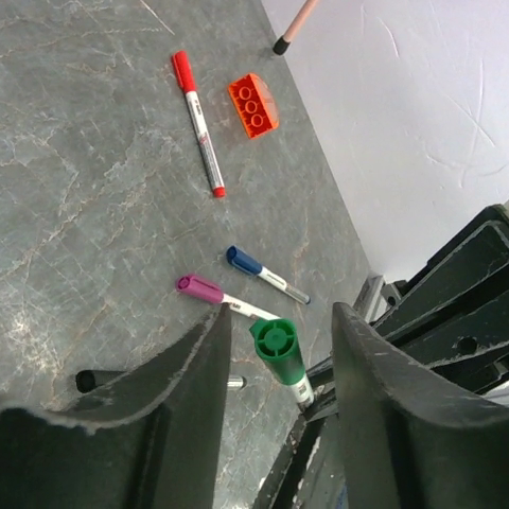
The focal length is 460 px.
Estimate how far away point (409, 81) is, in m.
0.722
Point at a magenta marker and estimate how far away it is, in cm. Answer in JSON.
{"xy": [194, 285], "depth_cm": 32.7}
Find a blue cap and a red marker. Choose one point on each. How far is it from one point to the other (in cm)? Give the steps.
Blue cap: at (241, 260), depth: about 39.7 cm
Red marker: at (181, 63), depth: about 41.4 cm
Difference across the image: about 18.7 cm
Depth difference = 41.4 - 39.7 = 1.7 cm
Distance = sqrt(difference across the image^2 + depth difference^2) = sqrt(18.7^2 + 1.7^2) = 18.8 cm
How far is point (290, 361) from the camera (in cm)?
13.0
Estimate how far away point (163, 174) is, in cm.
35.1
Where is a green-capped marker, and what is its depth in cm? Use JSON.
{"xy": [275, 336], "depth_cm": 12.5}
